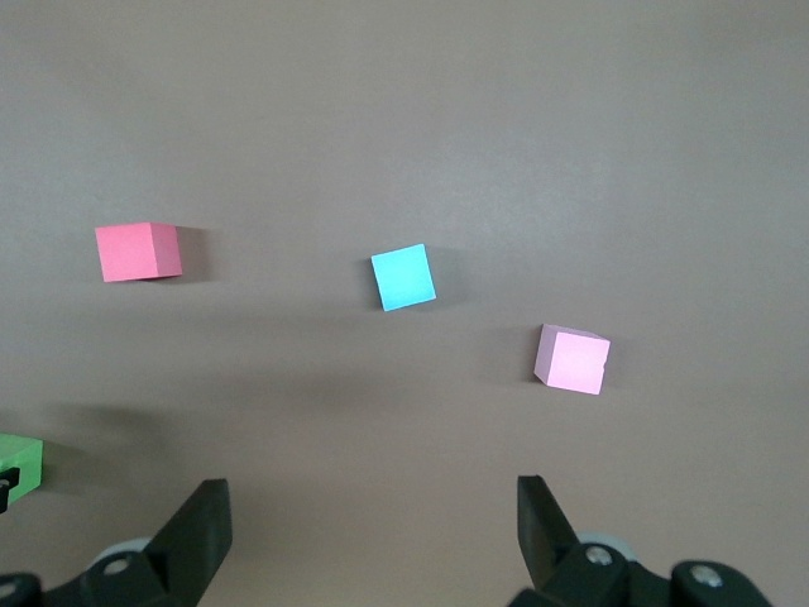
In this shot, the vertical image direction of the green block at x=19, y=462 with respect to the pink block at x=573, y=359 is down.
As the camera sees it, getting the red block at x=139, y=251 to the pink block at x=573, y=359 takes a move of 46.4 cm right, 11.7 cm down and 2.0 cm forward.
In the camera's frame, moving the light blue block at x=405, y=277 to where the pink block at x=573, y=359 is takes 18.3 cm right, 8.9 cm down and 1.1 cm forward.
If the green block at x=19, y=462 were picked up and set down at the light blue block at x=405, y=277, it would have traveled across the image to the right.
